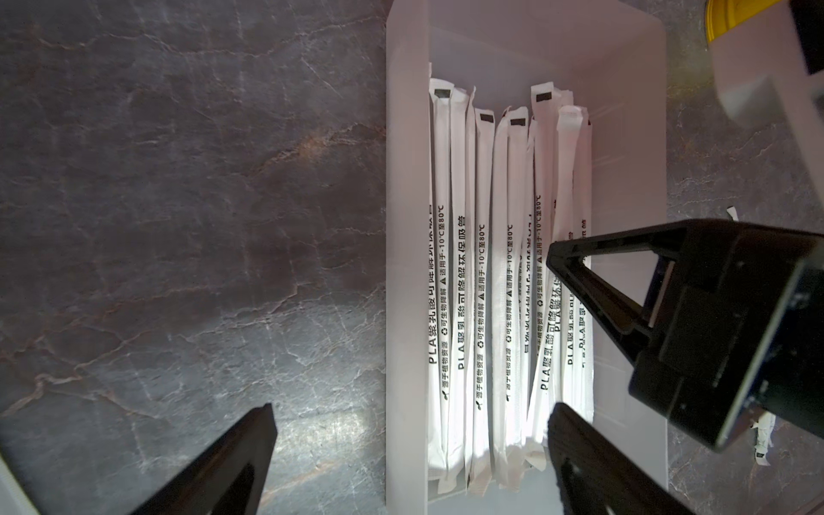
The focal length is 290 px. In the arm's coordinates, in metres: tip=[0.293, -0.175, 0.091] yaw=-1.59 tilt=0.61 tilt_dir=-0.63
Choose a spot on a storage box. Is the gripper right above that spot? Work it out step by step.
Storage box: at (496, 45)
Where the gripper would land: (357, 350)
Offset right in the image ~ 0.097 m
Offset up in the image ~ 0.191 m
Image right, in the arm's axes = (cos(yaw), sin(yaw)) = (cos(-1.59), sin(-1.59)) = (-0.019, -1.000)
Image up, in the arm's axes = (-sin(yaw), cos(yaw)) = (1.000, -0.019)
Move = offset right * image right + offset up * image up = 0.097 * (-0.019, -1.000) + 0.191 * (1.000, -0.019) = (0.189, -0.101) m
Goal = tip + move = (0.293, -0.175) + (0.189, -0.101) = (0.482, -0.276) m
Distance to move = sqrt(0.189**2 + (-0.101)**2) = 0.214 m
Lined up (within 0.02 m)? 0.214 >= 0.02, so no
